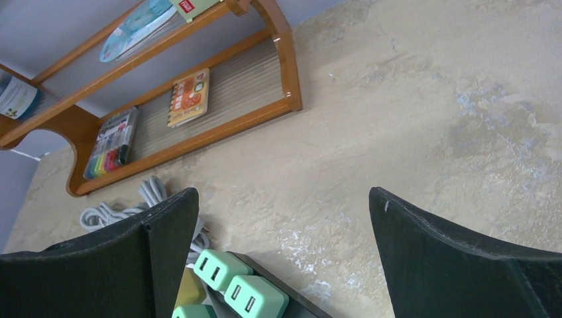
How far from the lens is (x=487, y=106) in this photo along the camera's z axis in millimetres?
290

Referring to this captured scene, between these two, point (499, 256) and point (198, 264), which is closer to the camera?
point (499, 256)

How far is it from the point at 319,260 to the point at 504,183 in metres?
0.188

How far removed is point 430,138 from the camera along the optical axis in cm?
30.4

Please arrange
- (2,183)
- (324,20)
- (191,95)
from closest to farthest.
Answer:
1. (324,20)
2. (191,95)
3. (2,183)

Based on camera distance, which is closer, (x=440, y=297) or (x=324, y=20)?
(x=440, y=297)

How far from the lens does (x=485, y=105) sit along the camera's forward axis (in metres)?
0.291

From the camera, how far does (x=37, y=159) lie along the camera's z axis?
2.631 feet

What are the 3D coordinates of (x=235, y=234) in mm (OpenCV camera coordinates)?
(-65, 91, 369)

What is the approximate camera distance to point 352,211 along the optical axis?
0.310m

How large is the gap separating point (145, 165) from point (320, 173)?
1.036 feet

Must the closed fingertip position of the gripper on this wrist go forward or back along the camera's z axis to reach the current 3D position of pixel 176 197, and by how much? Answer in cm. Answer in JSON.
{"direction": "back", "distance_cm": 2.4}

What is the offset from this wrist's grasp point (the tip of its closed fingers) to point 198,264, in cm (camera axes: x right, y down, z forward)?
(-8.4, 8.3, 13.0)

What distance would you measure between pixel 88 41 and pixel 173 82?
14.8 centimetres

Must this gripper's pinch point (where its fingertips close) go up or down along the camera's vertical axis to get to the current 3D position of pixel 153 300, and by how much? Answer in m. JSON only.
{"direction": "down", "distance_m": 0.033}

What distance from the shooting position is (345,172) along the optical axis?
333 millimetres

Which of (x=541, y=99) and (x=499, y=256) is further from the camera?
(x=541, y=99)

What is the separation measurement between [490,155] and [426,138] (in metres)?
0.060

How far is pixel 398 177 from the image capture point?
0.992 ft

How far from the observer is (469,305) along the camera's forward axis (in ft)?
0.225

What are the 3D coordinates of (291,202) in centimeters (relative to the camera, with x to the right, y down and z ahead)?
(0.6, 4.7, 35.0)

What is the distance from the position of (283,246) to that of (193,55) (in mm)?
410

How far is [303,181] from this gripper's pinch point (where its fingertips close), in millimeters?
206

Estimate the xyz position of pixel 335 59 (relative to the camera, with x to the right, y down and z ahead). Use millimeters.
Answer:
(70, -149, 413)

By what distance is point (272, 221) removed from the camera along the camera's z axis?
13.85 inches

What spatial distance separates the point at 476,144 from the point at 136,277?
0.307 metres

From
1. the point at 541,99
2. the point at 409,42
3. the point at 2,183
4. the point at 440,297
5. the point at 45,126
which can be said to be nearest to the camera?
the point at 440,297
